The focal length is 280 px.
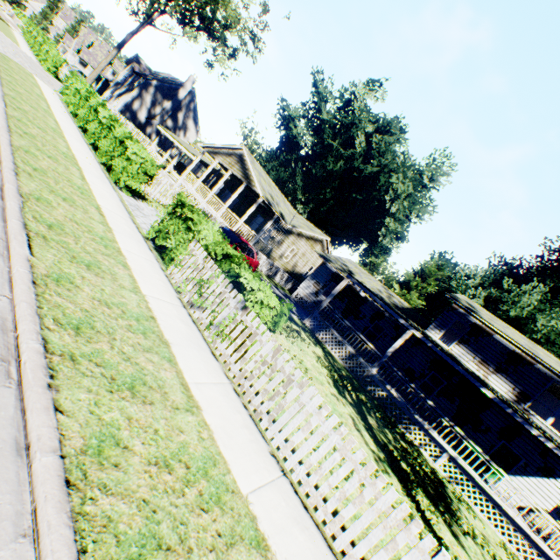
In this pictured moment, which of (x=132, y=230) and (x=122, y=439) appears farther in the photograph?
(x=132, y=230)

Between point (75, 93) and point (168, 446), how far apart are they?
21.8 metres

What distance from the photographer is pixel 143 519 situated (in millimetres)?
2473

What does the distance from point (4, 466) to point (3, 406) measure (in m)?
0.55

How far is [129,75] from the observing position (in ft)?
141

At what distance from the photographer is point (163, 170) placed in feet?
104

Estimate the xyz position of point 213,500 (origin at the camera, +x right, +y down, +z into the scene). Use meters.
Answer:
(-0.74, 2.46, 3.13)

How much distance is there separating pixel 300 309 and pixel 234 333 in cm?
1772

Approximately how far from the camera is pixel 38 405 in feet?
8.46

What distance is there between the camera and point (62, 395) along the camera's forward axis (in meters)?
2.82

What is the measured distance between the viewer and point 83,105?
1538 cm

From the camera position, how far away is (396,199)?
45.6 m

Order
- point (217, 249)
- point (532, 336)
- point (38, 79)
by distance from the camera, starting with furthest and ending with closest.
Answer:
point (532, 336)
point (38, 79)
point (217, 249)

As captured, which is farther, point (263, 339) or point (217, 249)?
point (217, 249)

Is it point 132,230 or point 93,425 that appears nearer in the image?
point 93,425

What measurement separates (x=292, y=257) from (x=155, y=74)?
128ft

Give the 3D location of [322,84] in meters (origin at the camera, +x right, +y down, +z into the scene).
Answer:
(8.03, -37.02, 53.00)

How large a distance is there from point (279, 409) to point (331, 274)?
67.3ft

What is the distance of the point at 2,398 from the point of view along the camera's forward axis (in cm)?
252

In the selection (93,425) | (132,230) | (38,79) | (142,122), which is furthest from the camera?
(142,122)

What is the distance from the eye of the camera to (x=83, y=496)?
7.48 ft

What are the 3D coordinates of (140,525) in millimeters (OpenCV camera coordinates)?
(-1204, 2118, 2416)

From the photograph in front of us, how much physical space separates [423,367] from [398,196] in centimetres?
3381
